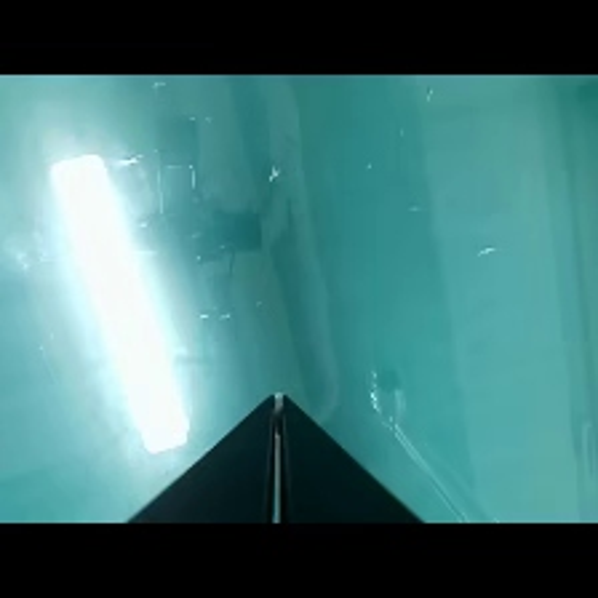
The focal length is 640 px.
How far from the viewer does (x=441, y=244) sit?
329mm
